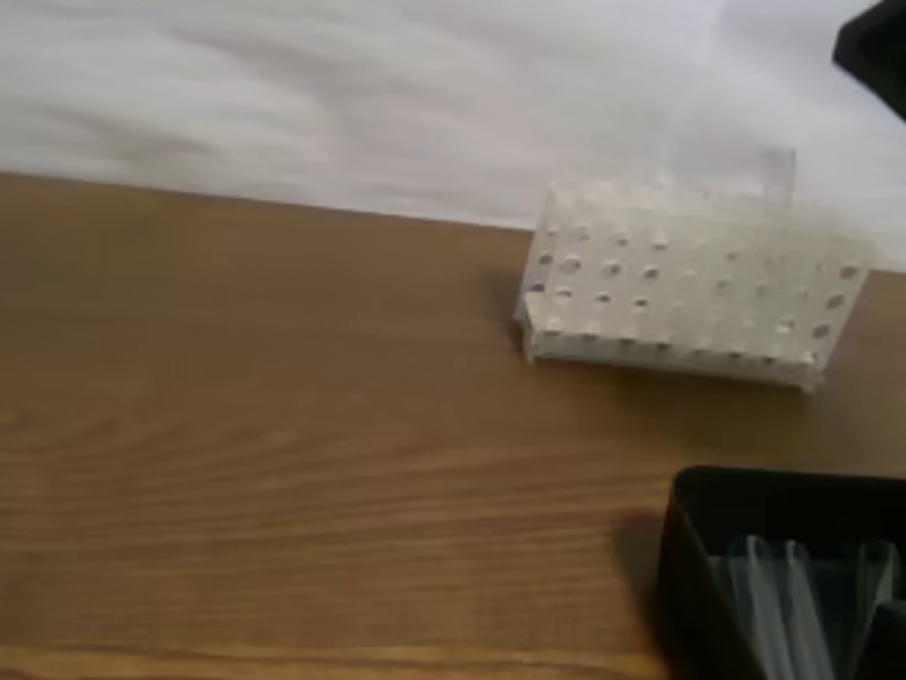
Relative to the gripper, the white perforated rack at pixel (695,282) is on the right.
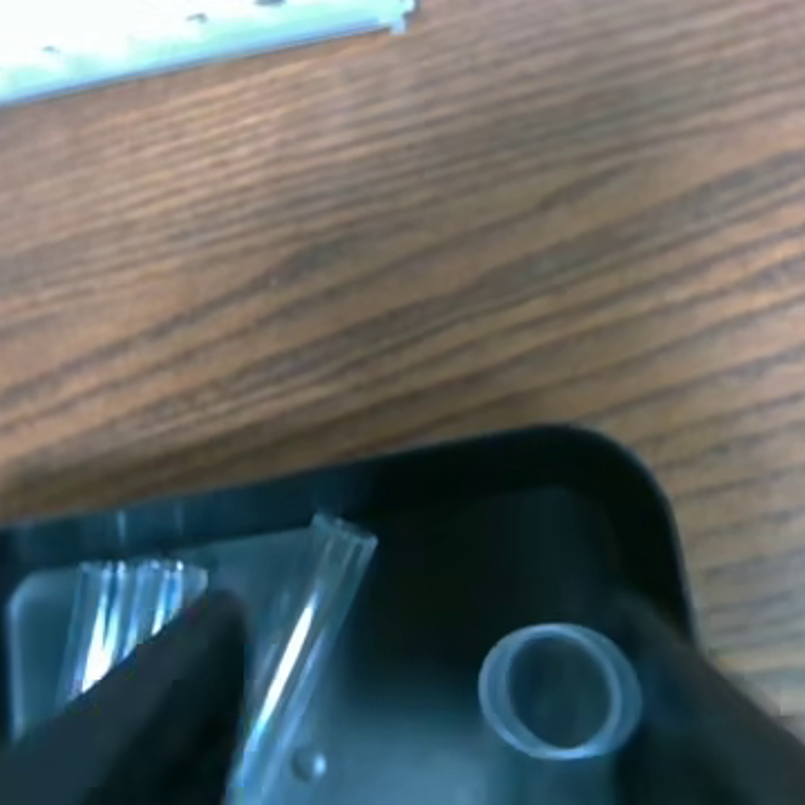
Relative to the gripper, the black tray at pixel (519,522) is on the right.
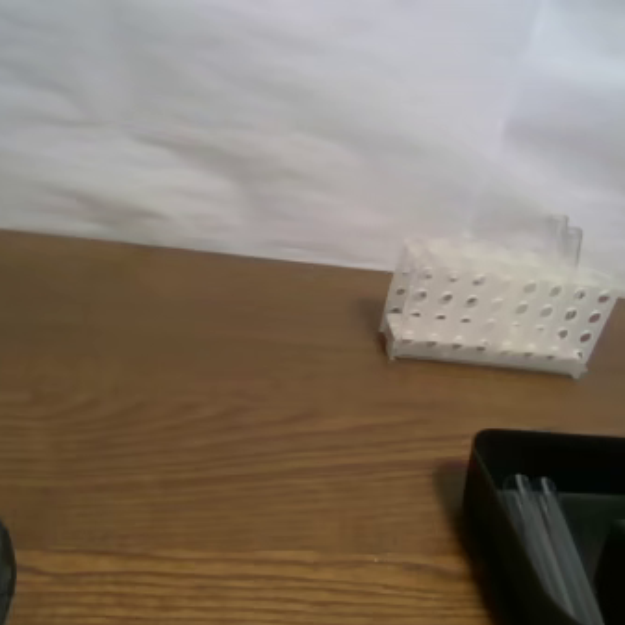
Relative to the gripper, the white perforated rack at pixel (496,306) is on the right.
